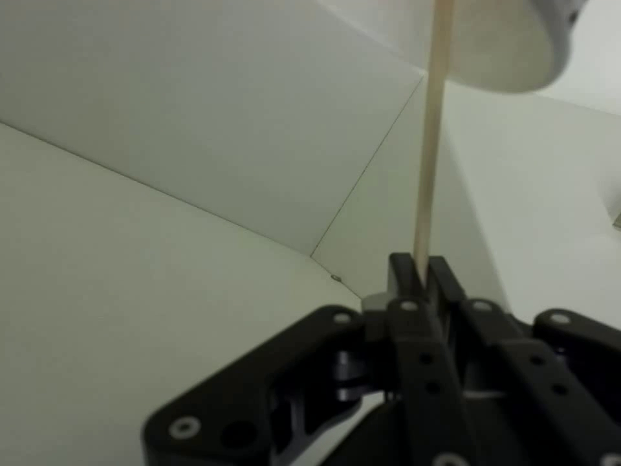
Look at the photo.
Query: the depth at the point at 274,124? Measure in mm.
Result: Somewhere near 410 millimetres.
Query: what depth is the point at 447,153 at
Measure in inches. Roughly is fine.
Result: I'd estimate 17 inches.
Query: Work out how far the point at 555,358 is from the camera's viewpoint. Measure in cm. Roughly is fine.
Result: Approximately 10 centimetres.
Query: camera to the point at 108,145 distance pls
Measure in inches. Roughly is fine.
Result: Approximately 14 inches.
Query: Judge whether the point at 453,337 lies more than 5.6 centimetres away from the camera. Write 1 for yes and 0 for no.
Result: 1
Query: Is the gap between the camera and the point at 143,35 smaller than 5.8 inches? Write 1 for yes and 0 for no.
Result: 0
